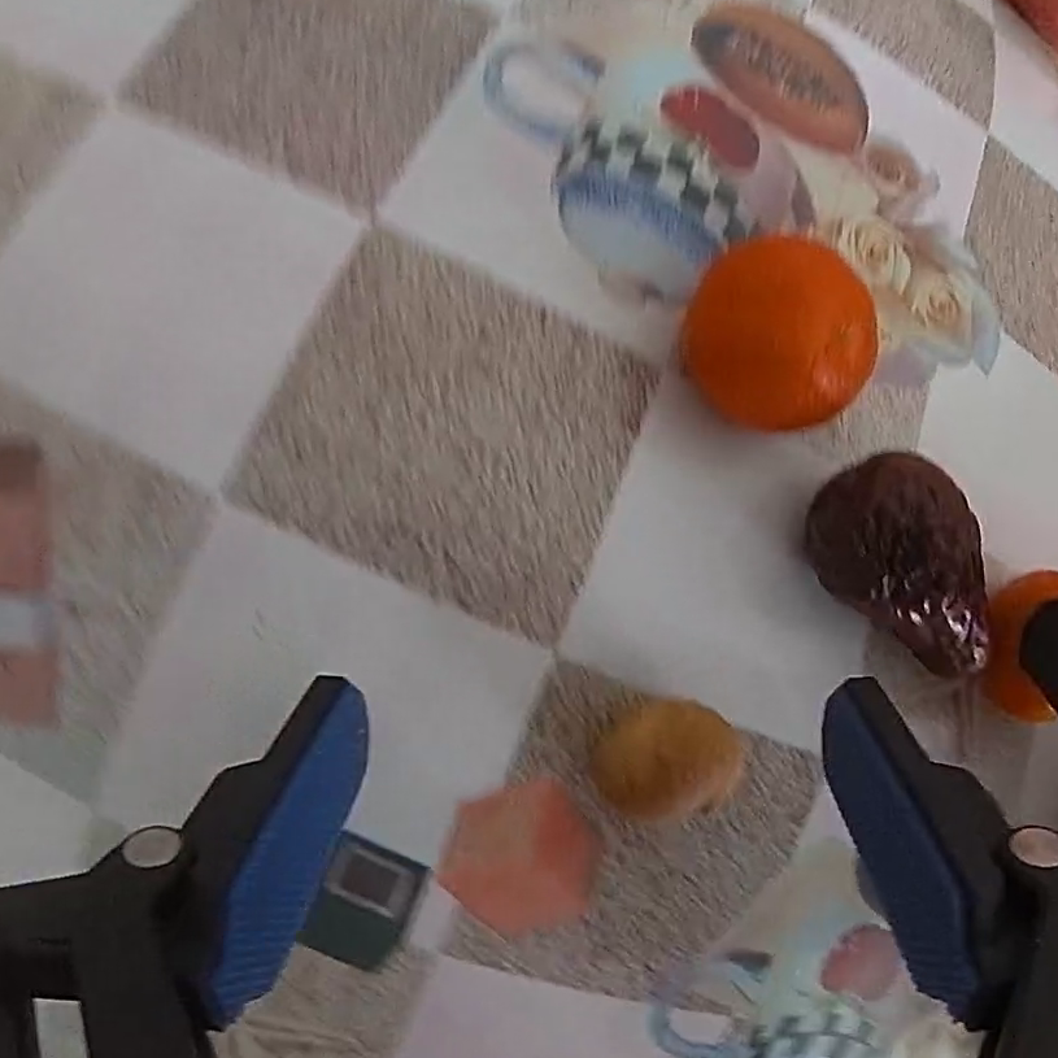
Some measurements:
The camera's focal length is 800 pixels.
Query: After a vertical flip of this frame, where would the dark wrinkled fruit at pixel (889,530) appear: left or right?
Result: right
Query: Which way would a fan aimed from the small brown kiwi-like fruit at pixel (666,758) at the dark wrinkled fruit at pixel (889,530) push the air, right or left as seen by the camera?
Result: right
